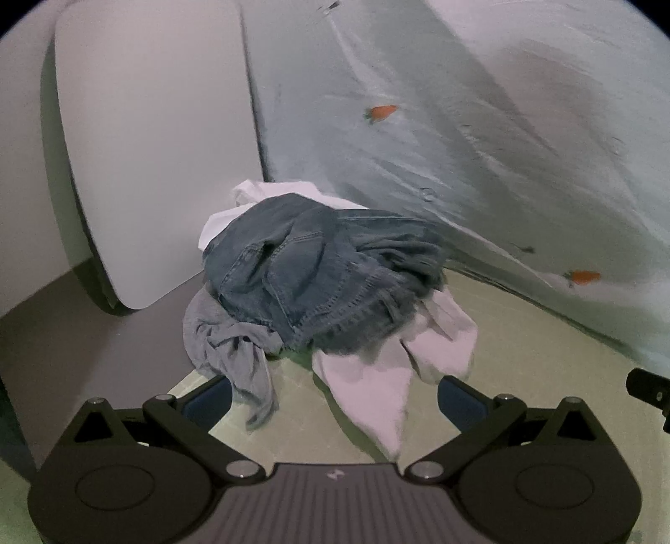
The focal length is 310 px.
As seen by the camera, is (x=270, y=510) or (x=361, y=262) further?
(x=361, y=262)

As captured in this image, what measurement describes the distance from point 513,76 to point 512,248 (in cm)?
29.5

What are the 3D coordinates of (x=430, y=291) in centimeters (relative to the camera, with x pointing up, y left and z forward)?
(1.4, -13.0, 43.6)

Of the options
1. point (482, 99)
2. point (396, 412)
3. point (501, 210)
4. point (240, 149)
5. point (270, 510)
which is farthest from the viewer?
point (240, 149)

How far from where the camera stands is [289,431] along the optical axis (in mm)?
320

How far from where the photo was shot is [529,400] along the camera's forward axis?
1.161 feet

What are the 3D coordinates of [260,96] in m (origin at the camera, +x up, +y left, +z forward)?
(0.426, 0.167, 0.530)

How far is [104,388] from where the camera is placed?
0.329 meters

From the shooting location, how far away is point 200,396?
10.4cm

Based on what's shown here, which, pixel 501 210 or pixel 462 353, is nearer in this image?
pixel 462 353

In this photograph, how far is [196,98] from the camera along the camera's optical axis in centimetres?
42.4

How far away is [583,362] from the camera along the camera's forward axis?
401 mm

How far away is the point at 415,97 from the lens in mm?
433

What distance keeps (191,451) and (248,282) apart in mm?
376

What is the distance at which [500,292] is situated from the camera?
530mm

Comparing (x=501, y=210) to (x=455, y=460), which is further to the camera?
(x=501, y=210)

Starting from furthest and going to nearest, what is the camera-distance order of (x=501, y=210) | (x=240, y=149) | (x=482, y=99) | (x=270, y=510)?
(x=240, y=149), (x=501, y=210), (x=482, y=99), (x=270, y=510)

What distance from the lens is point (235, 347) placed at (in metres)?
0.380

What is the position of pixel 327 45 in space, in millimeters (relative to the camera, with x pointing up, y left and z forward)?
(485, 24, 443)

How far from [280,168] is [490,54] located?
1.560ft

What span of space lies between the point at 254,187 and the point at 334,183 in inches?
6.78

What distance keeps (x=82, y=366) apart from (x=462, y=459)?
51.9 centimetres

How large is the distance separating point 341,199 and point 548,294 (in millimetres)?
437
